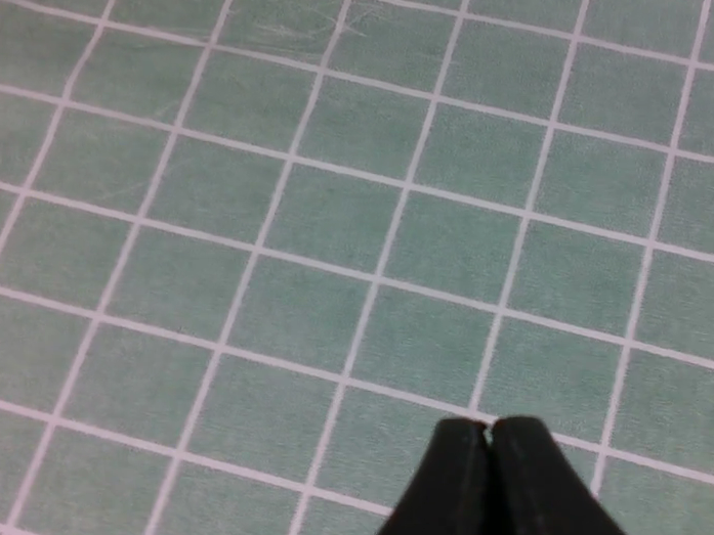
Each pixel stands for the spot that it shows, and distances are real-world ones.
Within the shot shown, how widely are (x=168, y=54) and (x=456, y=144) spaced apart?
0.128 metres

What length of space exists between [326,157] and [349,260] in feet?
0.148

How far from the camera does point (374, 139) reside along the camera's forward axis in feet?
1.223

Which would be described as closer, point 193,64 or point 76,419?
point 76,419

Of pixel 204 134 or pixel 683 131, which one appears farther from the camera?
pixel 204 134

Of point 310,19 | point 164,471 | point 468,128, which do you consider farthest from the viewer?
point 310,19

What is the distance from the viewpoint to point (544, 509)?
89 mm

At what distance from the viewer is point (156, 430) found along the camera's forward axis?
0.348 metres

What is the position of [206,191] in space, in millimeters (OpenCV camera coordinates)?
(-59, -30, 375)

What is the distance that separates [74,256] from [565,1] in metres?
0.223

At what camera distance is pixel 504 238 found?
35.2 centimetres

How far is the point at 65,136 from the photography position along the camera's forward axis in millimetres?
391

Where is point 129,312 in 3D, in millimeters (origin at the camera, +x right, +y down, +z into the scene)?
(-85, 17, 363)

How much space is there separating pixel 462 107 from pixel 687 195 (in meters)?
0.096

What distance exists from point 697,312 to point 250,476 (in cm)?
17.2

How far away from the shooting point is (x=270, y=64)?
0.389 m

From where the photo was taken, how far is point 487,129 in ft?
1.204

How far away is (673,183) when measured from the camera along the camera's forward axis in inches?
13.74

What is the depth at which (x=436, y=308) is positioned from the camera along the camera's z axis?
347mm

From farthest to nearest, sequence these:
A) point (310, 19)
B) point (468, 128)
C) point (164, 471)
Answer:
point (310, 19)
point (468, 128)
point (164, 471)

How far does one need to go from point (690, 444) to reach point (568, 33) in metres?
0.172

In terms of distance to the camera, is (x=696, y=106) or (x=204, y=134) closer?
(x=696, y=106)

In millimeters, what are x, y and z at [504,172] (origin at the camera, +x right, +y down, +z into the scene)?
(58, -37, 360)
